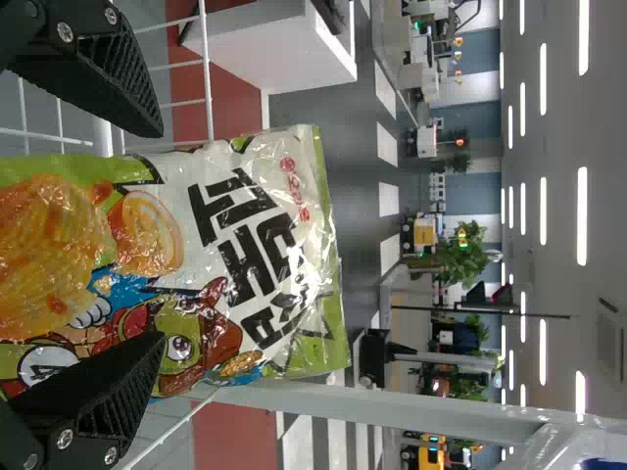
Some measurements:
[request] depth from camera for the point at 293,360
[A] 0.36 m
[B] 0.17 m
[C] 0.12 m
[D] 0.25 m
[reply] [D]
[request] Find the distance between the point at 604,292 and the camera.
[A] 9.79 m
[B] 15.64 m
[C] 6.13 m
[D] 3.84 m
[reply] [D]
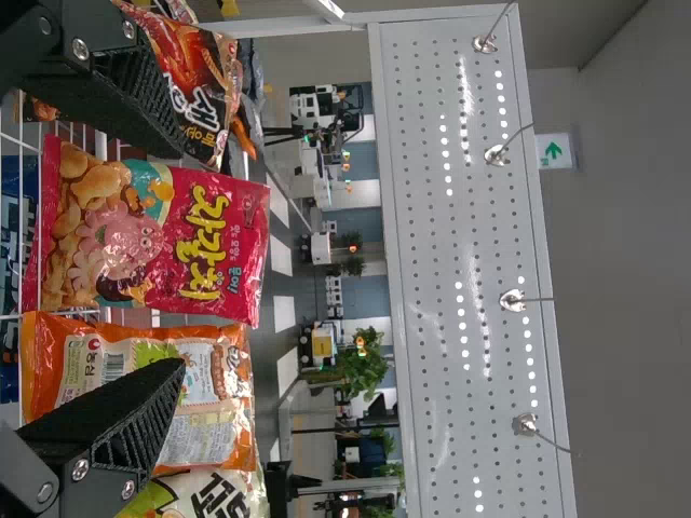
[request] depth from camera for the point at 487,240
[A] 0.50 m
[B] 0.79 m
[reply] [A]
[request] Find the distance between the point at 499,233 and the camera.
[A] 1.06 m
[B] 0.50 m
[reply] [B]
